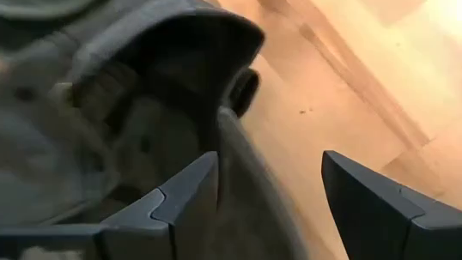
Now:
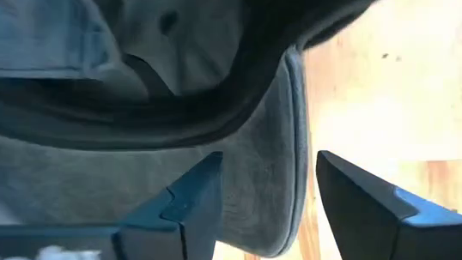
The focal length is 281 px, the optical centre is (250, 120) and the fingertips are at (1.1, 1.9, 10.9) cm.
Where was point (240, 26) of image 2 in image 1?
[195, 135]
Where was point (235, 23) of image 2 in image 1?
[192, 135]
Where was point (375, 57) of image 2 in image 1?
[296, 116]
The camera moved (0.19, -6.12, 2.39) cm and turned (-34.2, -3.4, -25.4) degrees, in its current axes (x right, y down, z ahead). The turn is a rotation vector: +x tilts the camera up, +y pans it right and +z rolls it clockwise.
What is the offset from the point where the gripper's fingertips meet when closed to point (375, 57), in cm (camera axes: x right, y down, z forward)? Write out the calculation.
In image 1: (296, 116)
Lens distortion: small
Corrected for the turn = (296, 116) rotated by (34.2, 3.4, 25.4) degrees = (363, -39)
Parallax in y = -39 - 57 = -96 px
Pixels from centre = -39 - 120 = -159 px
Depth = (focal length · move down - pixels from centre · move ahead) / parallax = (281 · (-6.12) - (-159) · 2.39) / (-96) = (-1719.72 - (-380.01)) / (-96) = -1339.71 / (-96) = 14.0 cm
Right of the camera = (x - centre x) · depth / focal length = (375 - 250) · 14.0 / 281 = 6.2 cm
Down from the camera = (y - centre y) · depth / focal length = (57 - 120) · 14.0 / 281 = -3.1 cm
Offset = (right, down, depth) - fingertips = (6.2, -3.1, 14.0) - (1.1, 1.9, 10.9) = (5.1, -5.0, 3.1) cm
Would closing now pinch that exact spot? no
